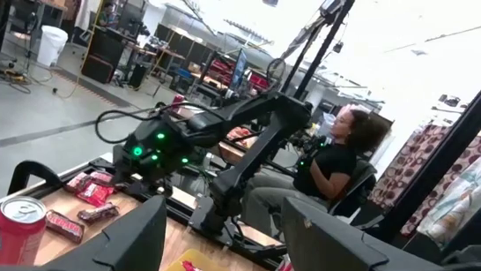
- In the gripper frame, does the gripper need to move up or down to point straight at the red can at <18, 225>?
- down
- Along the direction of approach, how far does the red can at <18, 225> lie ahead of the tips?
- approx. 21.7 cm
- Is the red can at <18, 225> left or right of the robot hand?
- left
